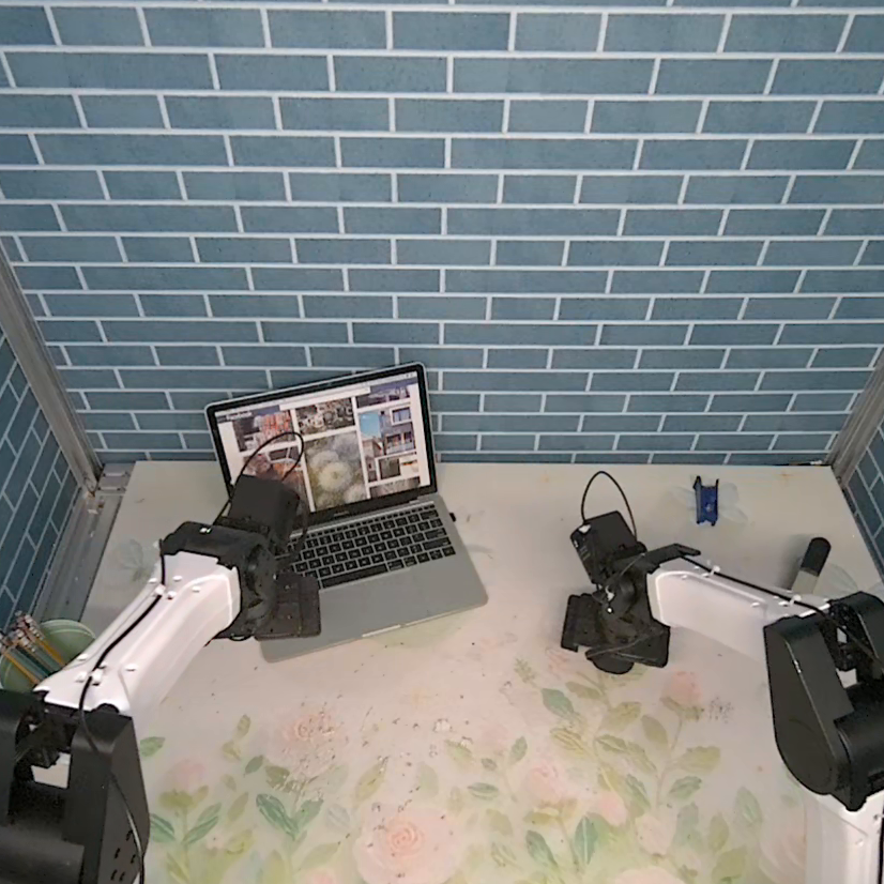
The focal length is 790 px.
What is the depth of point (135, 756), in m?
0.48
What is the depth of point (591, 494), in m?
0.88
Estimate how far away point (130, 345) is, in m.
1.09
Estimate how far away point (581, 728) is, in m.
0.96
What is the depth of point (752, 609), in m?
0.62
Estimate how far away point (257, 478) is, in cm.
73.6
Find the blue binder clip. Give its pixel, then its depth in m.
(707, 497), 1.174 m
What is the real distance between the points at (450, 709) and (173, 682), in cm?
47.1
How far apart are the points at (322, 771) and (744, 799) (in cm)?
48.7
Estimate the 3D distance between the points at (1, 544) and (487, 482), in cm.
68.2
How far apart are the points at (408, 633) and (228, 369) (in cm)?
45.6
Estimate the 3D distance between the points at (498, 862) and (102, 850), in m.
0.50
